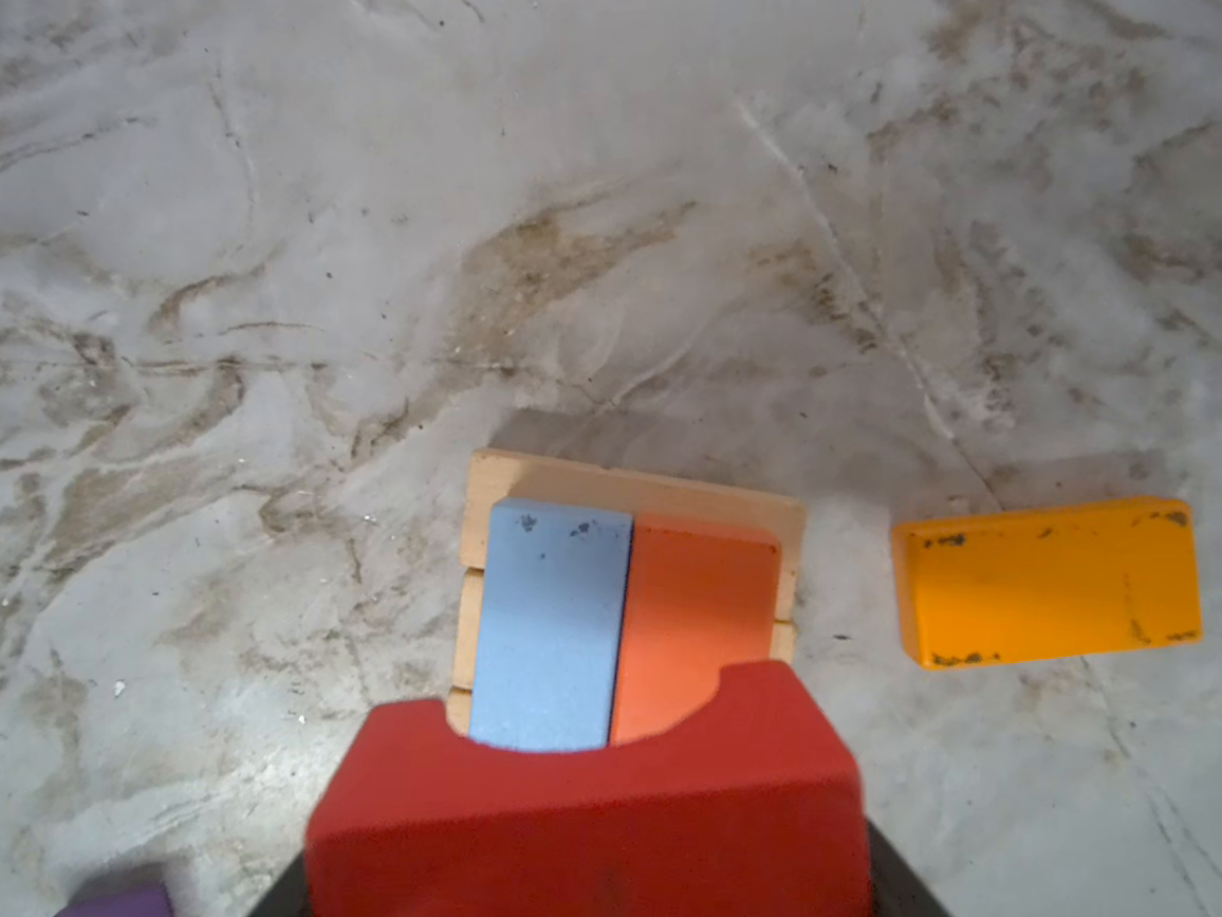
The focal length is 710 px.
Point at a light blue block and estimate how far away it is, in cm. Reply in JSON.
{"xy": [553, 605], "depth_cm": 14.3}
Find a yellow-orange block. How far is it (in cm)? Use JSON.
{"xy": [1060, 579], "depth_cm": 15.1}
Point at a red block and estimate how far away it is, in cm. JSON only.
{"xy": [624, 900], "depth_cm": 7.5}
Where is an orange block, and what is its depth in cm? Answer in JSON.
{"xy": [701, 570], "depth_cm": 14.1}
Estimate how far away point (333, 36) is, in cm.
17.0
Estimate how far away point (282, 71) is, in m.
0.172
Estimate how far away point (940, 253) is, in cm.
16.3
